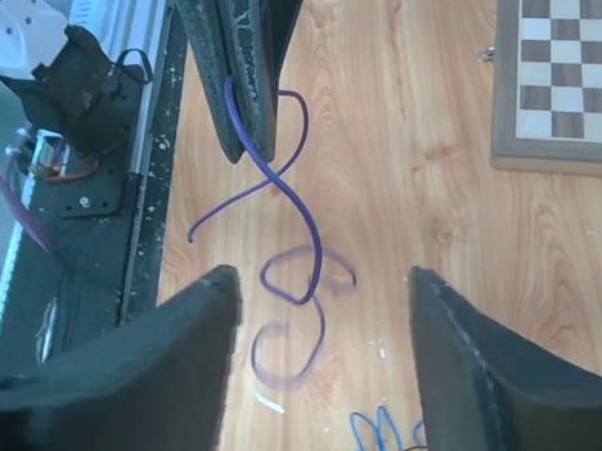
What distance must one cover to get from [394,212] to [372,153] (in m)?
0.073

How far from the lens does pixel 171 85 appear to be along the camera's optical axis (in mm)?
662

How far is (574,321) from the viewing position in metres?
0.454

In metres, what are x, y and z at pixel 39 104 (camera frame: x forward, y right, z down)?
(0.527, -0.240, -0.112)

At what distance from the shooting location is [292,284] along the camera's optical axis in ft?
1.712

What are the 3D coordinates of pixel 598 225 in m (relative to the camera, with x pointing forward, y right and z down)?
(0.484, 0.274, 0.000)

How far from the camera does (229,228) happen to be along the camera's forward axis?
0.561 metres

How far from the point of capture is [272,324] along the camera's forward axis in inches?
20.03

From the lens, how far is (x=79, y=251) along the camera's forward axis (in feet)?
1.895

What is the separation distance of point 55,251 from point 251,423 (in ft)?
0.895

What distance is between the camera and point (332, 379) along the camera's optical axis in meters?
0.476

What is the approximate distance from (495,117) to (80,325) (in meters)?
0.449

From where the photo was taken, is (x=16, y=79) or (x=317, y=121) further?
(x=317, y=121)

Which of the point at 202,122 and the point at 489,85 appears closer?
the point at 489,85

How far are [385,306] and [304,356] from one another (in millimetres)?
84

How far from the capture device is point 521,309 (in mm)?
468

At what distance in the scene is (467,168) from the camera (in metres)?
0.537

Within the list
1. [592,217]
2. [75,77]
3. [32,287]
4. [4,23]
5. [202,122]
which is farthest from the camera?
[202,122]

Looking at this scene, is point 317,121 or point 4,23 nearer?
point 4,23

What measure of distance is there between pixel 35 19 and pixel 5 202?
0.761 feet

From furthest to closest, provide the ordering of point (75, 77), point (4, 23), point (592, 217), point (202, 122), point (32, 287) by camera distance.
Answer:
point (202, 122) > point (32, 287) > point (75, 77) > point (592, 217) > point (4, 23)

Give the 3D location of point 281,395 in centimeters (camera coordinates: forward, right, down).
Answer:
(48.0, -1.6, 14.6)

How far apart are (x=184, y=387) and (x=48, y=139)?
25.21 inches
